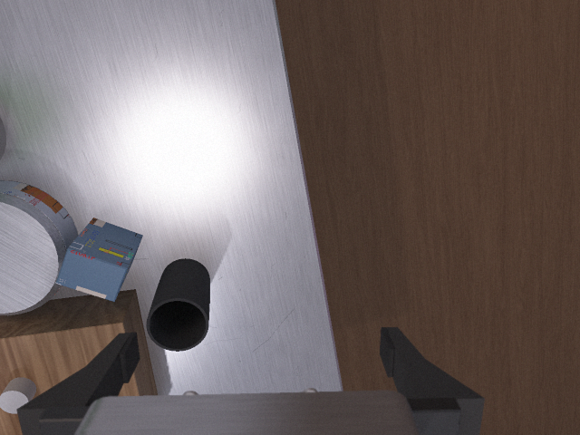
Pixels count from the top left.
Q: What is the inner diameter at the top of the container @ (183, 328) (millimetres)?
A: 35
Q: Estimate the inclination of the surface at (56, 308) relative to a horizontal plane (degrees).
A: 90
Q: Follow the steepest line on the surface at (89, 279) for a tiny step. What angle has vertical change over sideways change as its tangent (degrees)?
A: 0
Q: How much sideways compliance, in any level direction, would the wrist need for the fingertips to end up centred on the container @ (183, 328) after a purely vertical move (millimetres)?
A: 67
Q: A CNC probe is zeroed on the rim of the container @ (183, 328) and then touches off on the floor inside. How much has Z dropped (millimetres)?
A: 59
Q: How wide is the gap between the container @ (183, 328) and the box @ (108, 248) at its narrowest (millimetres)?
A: 22
